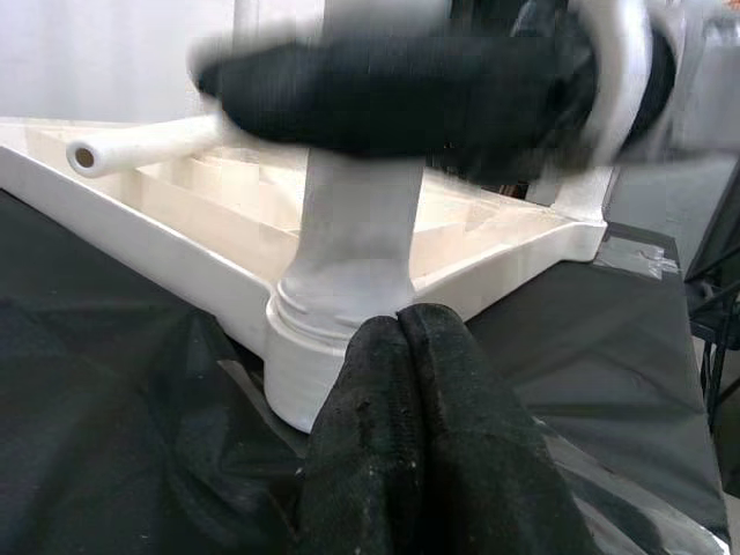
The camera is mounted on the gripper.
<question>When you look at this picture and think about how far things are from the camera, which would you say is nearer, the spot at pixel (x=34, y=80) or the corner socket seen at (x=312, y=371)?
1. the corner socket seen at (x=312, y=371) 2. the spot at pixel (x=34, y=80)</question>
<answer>1.</answer>
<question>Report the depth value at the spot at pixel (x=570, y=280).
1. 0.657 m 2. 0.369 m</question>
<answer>2.</answer>
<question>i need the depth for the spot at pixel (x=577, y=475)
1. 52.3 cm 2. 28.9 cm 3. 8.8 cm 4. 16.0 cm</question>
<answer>4.</answer>
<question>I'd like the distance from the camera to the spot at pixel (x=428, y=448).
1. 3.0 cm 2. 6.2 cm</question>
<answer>2.</answer>
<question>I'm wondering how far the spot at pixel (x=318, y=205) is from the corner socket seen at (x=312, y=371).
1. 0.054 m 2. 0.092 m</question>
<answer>1.</answer>
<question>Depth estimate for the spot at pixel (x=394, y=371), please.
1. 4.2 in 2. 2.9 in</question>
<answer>2.</answer>
